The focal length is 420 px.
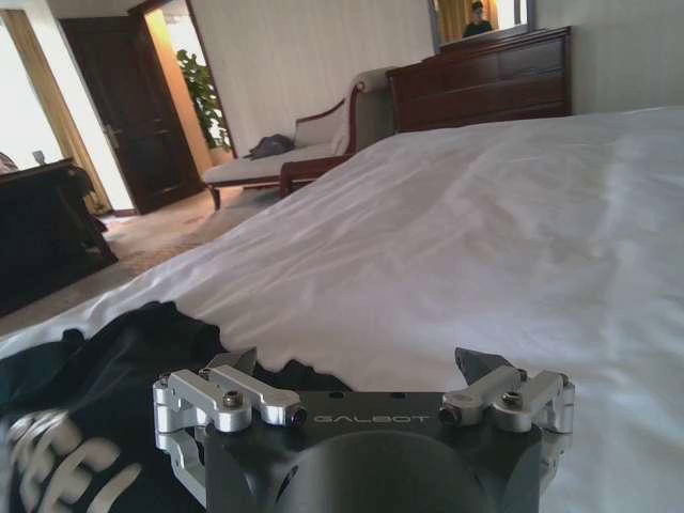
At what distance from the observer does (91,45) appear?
4.10 metres

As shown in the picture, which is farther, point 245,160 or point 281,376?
point 245,160

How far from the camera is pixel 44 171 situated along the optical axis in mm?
2773

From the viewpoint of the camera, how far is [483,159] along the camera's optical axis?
3.098ft

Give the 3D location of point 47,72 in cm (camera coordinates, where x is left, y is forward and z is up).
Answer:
(297.5, 426.0, 192.7)

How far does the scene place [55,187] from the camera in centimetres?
288.0

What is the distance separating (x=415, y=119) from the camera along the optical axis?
9.716 feet

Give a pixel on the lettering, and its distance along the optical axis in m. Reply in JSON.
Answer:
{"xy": [94, 455], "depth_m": 0.266}

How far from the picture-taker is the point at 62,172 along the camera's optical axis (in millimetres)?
2876

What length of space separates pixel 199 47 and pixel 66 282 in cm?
266.7

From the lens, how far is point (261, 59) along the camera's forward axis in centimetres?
387.6

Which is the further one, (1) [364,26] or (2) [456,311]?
(1) [364,26]

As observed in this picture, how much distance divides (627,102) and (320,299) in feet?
10.06

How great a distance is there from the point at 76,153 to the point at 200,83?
5.570 feet

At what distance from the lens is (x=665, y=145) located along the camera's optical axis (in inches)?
28.67

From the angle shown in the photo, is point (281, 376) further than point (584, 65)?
No

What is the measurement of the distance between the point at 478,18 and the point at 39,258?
3.46 metres

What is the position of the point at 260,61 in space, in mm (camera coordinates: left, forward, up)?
(718, 3888, 1851)
